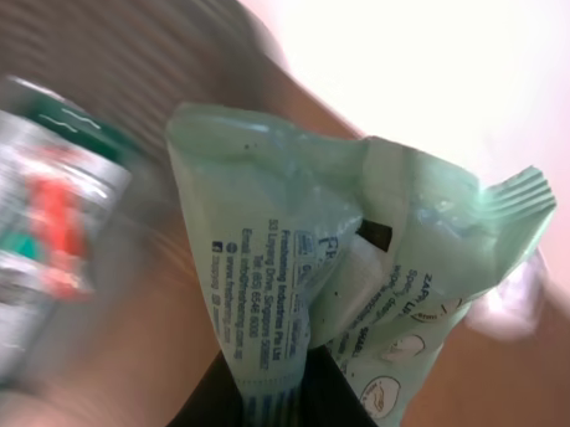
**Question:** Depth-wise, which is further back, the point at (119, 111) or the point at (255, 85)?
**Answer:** point at (255, 85)

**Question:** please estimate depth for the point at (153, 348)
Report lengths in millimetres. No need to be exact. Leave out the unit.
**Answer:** 443

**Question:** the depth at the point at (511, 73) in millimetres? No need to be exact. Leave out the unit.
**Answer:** 491

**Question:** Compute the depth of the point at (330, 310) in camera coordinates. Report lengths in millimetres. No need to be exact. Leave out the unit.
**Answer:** 79

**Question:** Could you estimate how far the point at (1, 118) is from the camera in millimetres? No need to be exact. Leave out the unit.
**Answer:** 440

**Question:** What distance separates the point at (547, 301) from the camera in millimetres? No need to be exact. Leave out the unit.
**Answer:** 710

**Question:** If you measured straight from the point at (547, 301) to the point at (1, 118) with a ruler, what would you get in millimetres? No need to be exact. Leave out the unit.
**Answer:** 858

